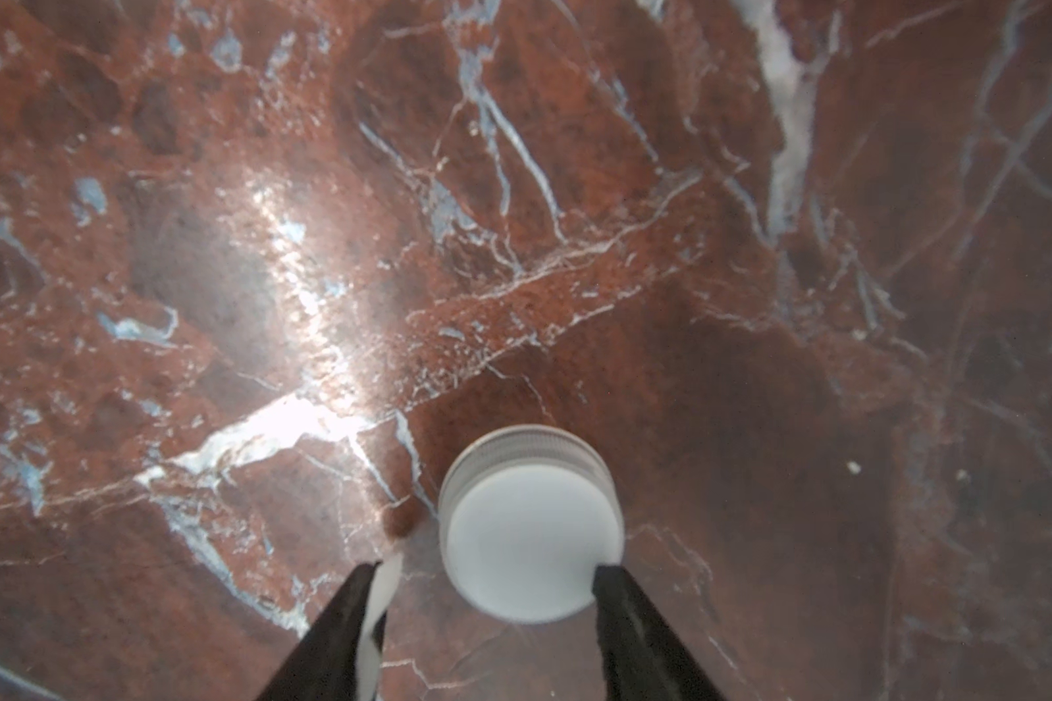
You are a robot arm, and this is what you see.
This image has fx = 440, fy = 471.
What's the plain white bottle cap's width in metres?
0.037 metres

